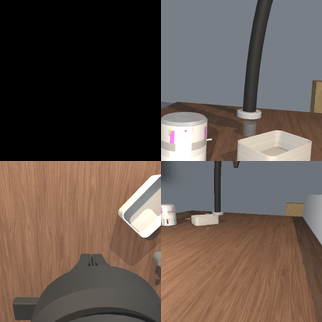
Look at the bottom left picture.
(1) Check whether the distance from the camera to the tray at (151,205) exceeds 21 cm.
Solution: Yes
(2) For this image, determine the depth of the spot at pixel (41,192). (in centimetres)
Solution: 40.4 cm
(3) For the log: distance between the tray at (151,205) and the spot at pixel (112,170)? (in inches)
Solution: 5.6 in
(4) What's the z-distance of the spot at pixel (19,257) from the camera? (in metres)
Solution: 0.467 m
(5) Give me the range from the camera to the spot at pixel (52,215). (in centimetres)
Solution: 42.6 cm
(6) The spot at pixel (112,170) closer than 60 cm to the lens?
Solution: Yes
